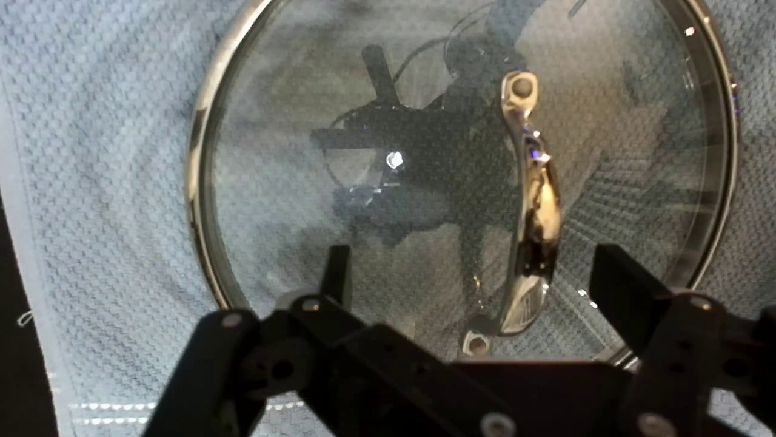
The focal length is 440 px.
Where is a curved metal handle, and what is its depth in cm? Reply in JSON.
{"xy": [537, 232], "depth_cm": 14.3}
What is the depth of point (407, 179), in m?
0.204
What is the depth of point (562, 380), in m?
0.090
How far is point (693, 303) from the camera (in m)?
0.116
